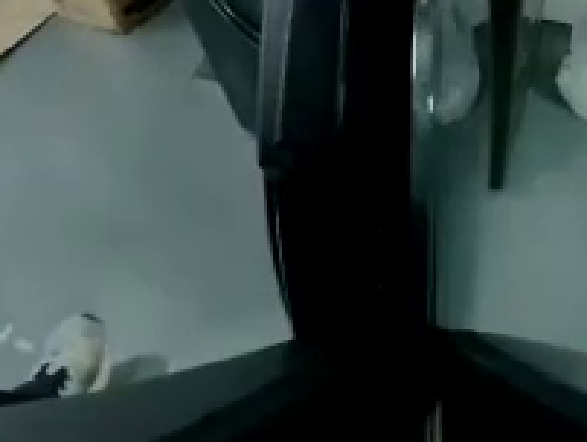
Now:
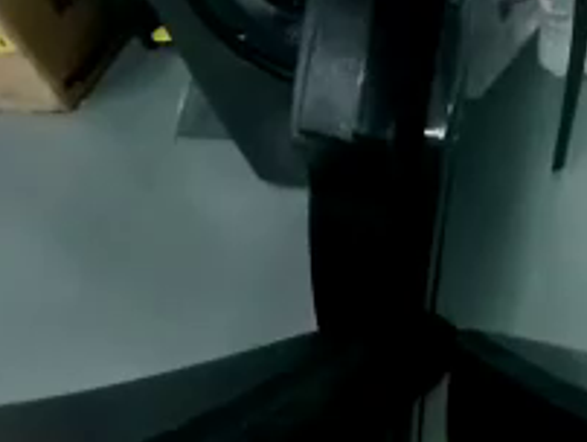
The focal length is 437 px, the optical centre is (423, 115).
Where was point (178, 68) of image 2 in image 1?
hidden
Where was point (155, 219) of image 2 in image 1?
[152, 139]
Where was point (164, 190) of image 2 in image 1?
[168, 117]
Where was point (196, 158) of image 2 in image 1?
[207, 98]
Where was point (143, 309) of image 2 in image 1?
[115, 207]
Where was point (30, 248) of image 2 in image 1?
[53, 137]
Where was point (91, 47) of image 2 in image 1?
out of view
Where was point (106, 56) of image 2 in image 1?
out of view
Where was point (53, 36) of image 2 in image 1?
out of view
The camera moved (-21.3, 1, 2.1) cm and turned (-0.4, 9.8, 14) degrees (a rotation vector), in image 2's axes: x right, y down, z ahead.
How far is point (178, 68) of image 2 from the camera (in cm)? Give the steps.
In image 1: hidden, so can't triangulate
Depth ≈ 114.0 cm
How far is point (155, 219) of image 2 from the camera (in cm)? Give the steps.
In image 1: (152, 139)
Lens distortion: too large to triangulate
Depth ≈ 80.4 cm
